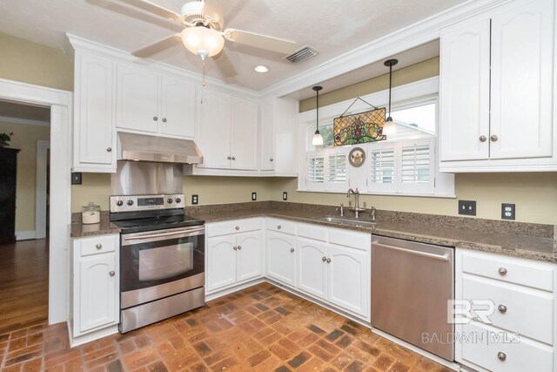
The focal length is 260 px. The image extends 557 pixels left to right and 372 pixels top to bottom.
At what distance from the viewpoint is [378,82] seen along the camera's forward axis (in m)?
2.77

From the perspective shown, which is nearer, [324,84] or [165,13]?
[165,13]

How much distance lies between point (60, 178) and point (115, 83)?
1.01 meters

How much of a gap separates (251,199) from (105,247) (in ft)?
6.66

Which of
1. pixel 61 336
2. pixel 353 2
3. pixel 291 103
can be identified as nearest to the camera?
pixel 353 2

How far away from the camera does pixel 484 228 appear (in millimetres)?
2072

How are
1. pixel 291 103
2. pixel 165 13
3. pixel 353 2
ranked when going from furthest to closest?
pixel 291 103 → pixel 353 2 → pixel 165 13

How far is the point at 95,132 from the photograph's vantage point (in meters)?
2.35

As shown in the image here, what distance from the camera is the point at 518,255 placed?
1507 mm

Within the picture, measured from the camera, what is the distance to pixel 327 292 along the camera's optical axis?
2.55 metres

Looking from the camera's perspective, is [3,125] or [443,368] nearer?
[443,368]

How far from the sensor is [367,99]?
9.35 ft

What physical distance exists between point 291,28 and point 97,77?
1.78 m

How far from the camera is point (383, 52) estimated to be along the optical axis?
2.28 metres

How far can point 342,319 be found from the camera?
243 centimetres

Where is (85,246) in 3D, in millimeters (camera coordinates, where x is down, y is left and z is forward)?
(484, 1532, 2068)

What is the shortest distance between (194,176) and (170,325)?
1.67 m

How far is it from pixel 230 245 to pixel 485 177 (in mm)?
2479

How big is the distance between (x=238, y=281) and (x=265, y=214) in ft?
2.73

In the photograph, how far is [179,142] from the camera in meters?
2.83

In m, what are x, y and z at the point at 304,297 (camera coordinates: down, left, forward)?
(1.22, -0.28, 2.85)

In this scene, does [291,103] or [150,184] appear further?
[291,103]

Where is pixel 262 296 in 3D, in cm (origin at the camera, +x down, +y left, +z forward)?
(123, 18, 291)
